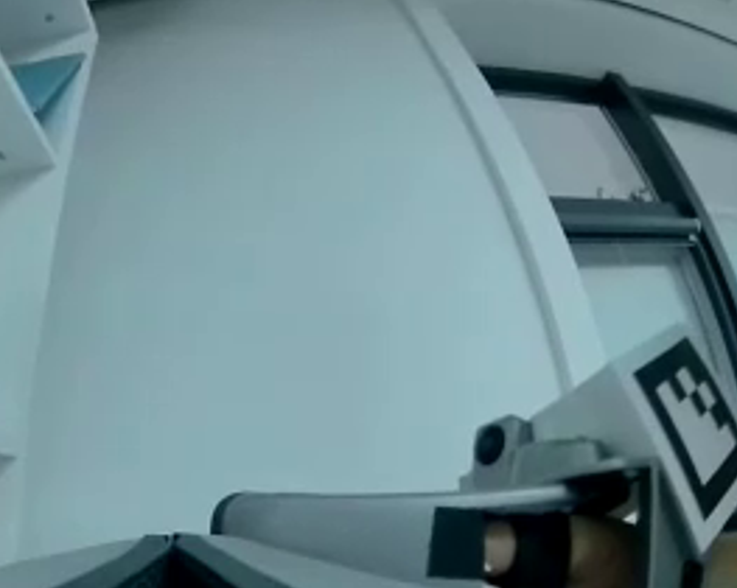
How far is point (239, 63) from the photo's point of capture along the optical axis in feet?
3.377

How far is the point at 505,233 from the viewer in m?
0.916

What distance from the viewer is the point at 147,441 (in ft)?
1.837

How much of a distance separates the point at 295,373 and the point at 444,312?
0.947 feet

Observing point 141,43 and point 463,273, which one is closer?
point 463,273

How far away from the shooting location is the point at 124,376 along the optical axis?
0.595 meters

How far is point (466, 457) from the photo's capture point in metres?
0.682

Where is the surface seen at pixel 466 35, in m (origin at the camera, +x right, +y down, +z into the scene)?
(0.431, -0.970, 1.610)

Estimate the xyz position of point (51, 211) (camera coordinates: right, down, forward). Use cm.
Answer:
(-32.0, -9.7, 35.5)

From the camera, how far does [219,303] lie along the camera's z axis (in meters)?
0.696

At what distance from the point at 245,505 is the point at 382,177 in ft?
2.827

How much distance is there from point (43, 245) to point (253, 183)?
0.541 meters

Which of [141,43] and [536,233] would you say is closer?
[536,233]

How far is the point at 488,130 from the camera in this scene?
103.9 centimetres

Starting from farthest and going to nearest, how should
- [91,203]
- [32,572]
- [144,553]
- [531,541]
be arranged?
[91,203] > [531,541] > [144,553] > [32,572]

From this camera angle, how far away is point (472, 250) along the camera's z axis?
873 mm

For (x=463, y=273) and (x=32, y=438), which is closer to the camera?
(x=32, y=438)

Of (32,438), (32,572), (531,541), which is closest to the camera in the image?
(32,572)

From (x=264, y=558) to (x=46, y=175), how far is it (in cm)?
47.0

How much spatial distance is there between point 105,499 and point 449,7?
5.971 ft

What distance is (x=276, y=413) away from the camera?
63.5cm

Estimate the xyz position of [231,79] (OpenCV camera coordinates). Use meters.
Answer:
(-0.308, -0.554, 0.991)

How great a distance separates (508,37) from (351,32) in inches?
31.83
